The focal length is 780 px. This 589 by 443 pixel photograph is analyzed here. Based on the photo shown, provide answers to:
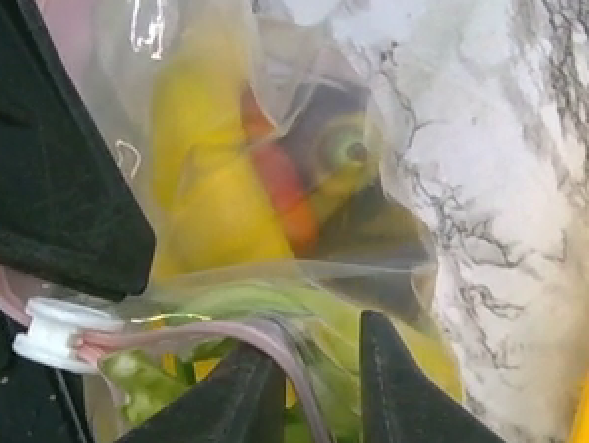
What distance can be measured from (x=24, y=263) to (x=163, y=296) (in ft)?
0.10

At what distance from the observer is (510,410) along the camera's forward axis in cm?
40.6

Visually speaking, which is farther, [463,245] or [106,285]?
[463,245]

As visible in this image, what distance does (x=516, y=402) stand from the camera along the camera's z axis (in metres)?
0.41

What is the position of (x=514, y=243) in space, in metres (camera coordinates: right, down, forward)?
(0.123, 0.012, 0.425)

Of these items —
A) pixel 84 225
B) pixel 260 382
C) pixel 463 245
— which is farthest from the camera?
pixel 463 245

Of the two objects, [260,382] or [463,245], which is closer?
[260,382]

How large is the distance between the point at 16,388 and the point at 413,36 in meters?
0.30

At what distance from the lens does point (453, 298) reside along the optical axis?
42.1 centimetres

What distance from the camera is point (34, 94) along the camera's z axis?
0.461 feet

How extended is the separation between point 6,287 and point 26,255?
1.1 cm

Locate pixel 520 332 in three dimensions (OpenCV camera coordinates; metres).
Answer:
(0.123, 0.060, 0.414)

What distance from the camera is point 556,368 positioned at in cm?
40.8

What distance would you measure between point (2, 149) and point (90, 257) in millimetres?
24

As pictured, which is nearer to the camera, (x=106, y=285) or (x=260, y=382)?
(x=260, y=382)

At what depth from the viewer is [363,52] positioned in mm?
458

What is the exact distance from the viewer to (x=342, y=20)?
18.21 inches

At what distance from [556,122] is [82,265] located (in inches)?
14.02

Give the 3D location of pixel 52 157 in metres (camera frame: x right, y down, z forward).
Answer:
(-0.043, -0.011, 0.141)

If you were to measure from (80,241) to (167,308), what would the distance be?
0.02m

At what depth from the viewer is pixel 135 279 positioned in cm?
14.9

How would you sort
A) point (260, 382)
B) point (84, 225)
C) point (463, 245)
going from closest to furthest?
point (260, 382)
point (84, 225)
point (463, 245)

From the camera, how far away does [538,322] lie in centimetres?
41.4
